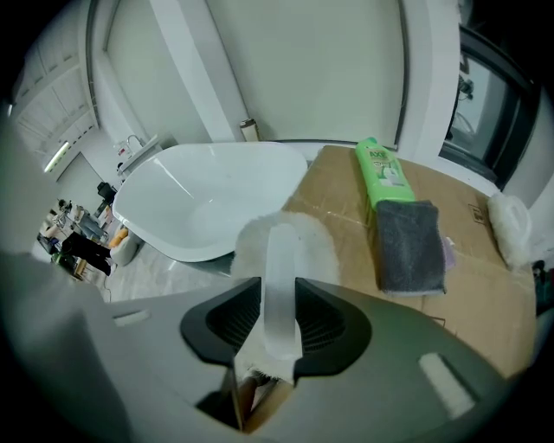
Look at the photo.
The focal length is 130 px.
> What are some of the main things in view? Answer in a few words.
White basin, green bottle, grey cloth, cardboard
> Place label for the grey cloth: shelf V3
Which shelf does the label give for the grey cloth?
The label gives shelf V3 for the grey cloth.
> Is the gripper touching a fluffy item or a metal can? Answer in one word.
Fluffy
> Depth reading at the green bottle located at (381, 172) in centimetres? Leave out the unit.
19.6
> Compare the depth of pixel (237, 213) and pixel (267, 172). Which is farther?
pixel (237, 213)
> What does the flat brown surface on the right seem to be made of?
It seems to be made of cardboard.
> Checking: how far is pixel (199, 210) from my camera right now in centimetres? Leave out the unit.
95.3
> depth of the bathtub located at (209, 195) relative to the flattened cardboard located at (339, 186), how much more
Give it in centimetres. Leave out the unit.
69.2
